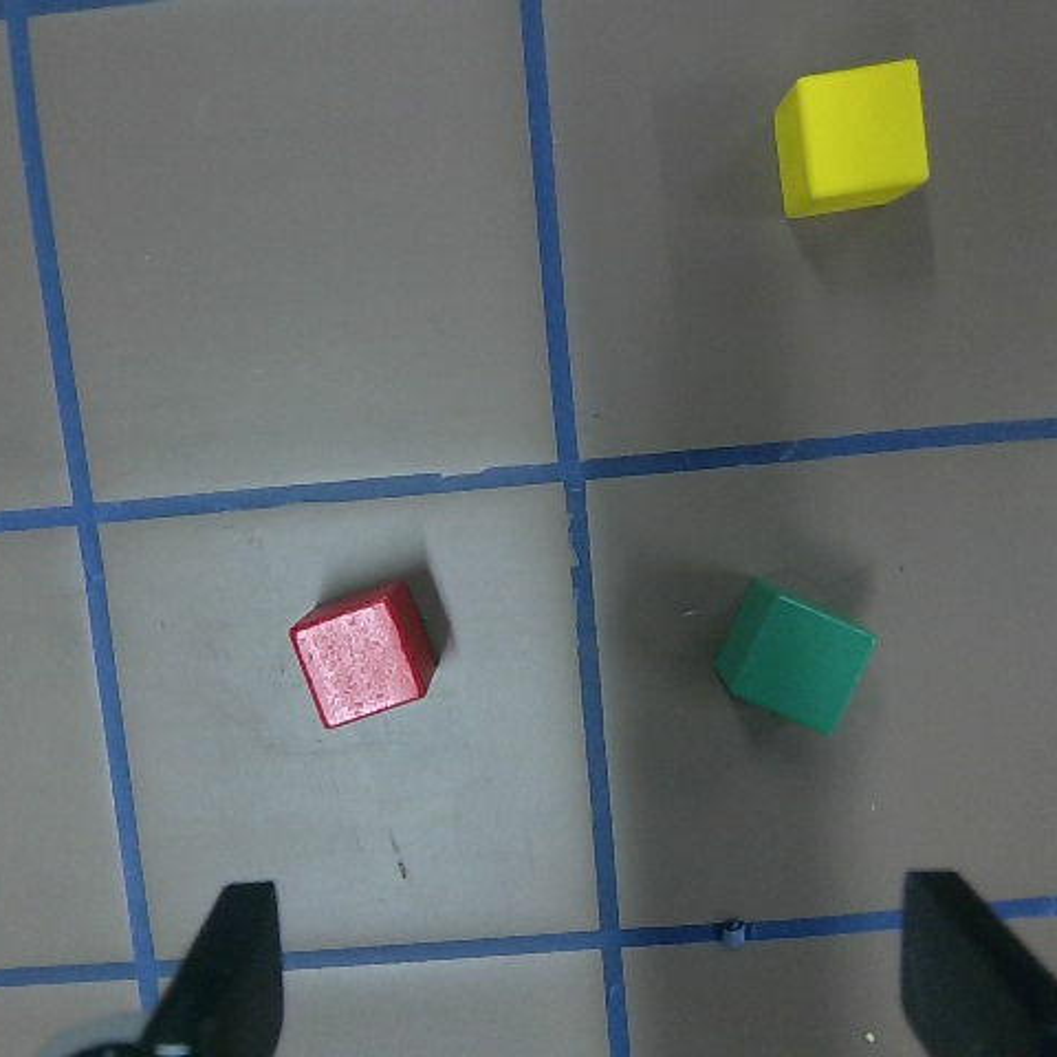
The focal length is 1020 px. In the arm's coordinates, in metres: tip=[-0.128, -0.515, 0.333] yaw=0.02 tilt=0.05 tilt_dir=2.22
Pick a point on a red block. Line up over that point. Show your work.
Red block: at (362, 648)
Spot straight below the gripper: (555, 600)
Offset right in the image ≈ -0.086 m
Offset up in the image ≈ -0.014 m
Image right, in the arm's axes = (cos(yaw), sin(yaw)) = (cos(0.02), sin(0.02)) = (1.000, 0.020)
Image up, in the arm's axes = (-sin(yaw), cos(yaw)) = (-0.020, 1.000)
Move = offset right × image right + offset up × image up = -0.086 × (1.000, 0.020) + (-0.014) × (-0.020, 1.000) = (-0.086, -0.016) m
Goal = tip + move = (-0.128, -0.515) + (-0.086, -0.016) = (-0.214, -0.531) m
Length of the move = √((-0.086)² + (-0.016)²) = 0.087 m
Already lined up (within 0.02 m)? 0.087 ≥ 0.02, so no
